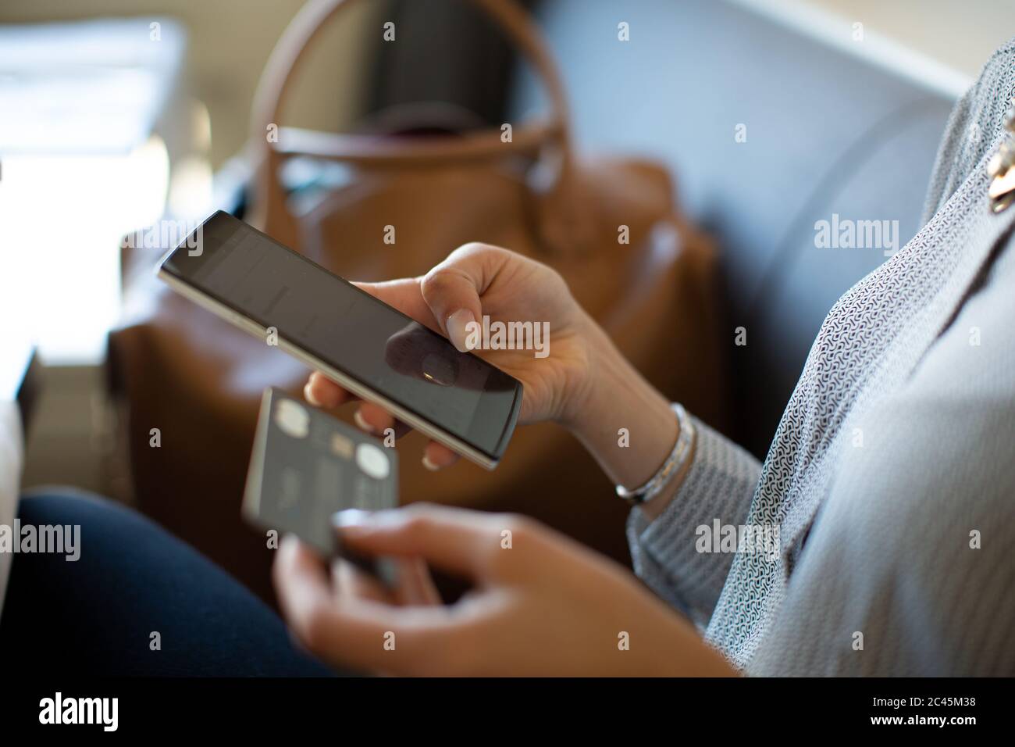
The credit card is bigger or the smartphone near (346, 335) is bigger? The smartphone.
